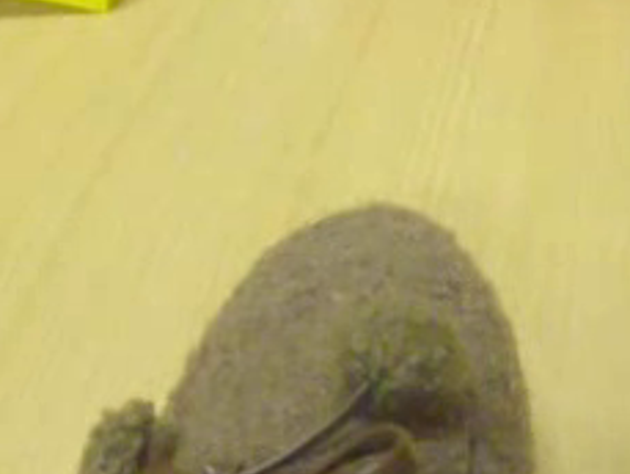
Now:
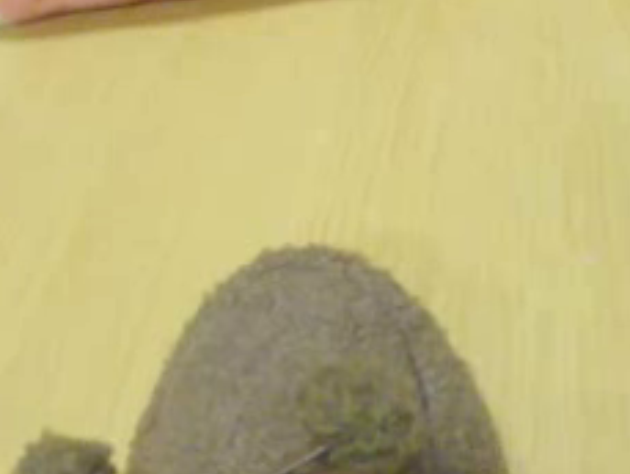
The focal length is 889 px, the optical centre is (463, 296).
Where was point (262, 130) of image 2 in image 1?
out of view
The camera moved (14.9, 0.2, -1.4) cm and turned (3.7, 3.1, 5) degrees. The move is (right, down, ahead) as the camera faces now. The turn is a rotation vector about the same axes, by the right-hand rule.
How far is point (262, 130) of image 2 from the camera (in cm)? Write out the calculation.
In image 1: out of view, so can't triangulate
Depth ≈ 33.7 cm
